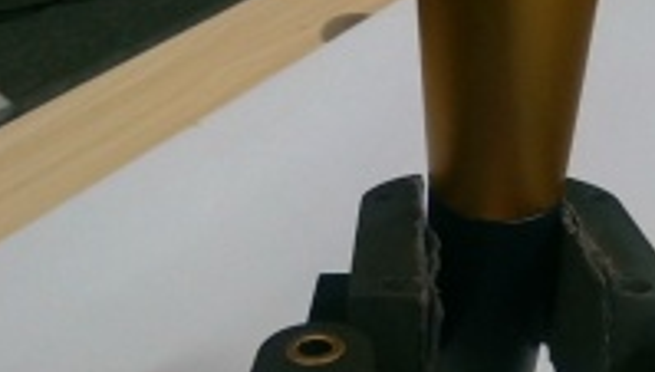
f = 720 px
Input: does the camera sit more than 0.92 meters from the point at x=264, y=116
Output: no
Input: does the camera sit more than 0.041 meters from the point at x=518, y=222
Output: yes
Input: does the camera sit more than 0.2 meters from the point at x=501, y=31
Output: no
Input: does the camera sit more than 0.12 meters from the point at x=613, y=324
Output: no
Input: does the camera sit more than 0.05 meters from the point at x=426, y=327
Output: yes
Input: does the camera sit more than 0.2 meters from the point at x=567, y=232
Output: no
